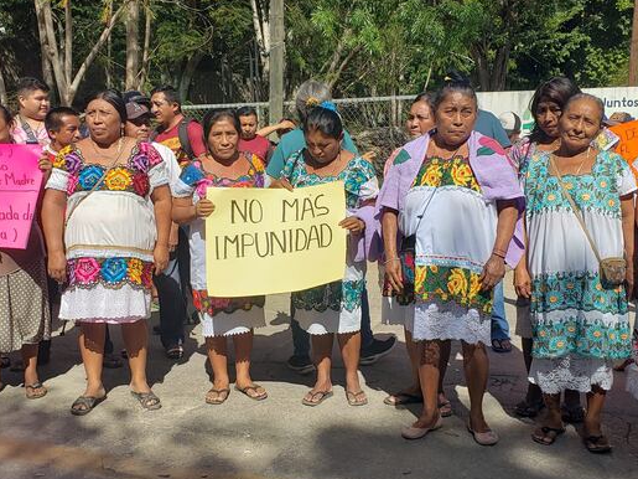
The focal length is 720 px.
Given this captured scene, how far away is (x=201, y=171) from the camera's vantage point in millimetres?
4274

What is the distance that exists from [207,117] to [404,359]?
233cm

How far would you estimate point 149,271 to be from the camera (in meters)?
4.29

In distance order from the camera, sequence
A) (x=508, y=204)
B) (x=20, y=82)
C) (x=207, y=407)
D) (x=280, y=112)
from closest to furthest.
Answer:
(x=508, y=204), (x=207, y=407), (x=20, y=82), (x=280, y=112)

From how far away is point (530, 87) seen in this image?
2533 cm

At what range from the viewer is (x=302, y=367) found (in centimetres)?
509

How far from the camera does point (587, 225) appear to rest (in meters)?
3.59

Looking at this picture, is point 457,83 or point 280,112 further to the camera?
point 280,112

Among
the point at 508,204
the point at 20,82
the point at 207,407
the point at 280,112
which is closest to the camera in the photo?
the point at 508,204

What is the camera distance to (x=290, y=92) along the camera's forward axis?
70.3ft

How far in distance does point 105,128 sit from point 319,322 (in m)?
1.66

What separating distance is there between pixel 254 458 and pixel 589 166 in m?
2.24

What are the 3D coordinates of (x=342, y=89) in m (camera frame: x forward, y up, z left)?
(20.47, 4.22, -0.66)

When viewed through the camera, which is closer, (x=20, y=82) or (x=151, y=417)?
(x=151, y=417)

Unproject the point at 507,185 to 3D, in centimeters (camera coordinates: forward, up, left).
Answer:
(360, 27, -94)

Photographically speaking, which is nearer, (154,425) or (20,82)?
(154,425)

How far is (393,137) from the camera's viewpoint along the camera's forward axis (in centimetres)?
1151

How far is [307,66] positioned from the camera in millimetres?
19903

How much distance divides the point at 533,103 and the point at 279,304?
3.62 metres

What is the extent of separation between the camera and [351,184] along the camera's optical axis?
4.16 m

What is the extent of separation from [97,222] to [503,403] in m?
2.63

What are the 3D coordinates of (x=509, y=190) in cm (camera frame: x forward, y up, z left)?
(359, 24, -95)

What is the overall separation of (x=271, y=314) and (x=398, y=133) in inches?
219
